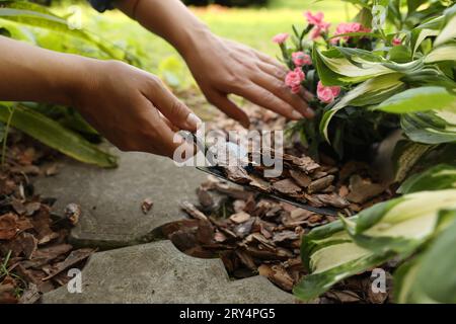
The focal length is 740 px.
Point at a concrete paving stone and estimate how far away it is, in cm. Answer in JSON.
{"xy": [164, 279], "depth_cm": 96.5}
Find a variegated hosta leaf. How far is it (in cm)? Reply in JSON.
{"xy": [365, 96], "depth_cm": 99.3}
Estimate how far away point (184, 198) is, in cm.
121.5
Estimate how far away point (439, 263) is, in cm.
71.4
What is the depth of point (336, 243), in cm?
88.1
